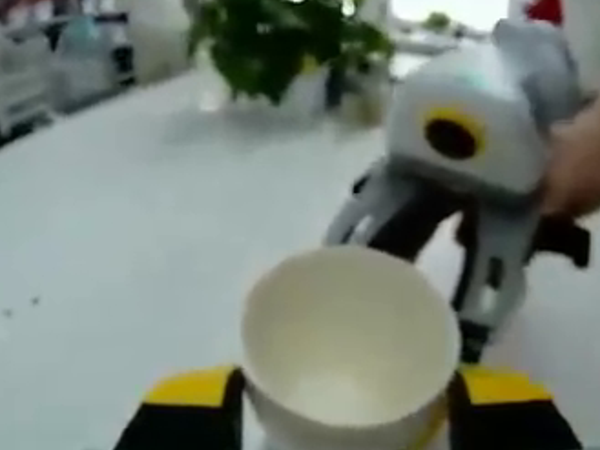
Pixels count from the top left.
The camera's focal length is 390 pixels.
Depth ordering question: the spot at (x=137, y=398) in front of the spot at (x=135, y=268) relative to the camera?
Yep.

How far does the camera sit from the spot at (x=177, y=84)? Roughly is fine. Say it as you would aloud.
One hundred thirteen centimetres.

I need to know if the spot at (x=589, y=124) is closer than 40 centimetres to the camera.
Yep.

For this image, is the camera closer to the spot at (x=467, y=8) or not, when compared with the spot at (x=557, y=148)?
Nope.

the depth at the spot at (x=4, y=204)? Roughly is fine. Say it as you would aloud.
Forty-six centimetres.

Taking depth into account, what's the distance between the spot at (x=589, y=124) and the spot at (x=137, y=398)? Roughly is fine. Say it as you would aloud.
Thirty-four centimetres.

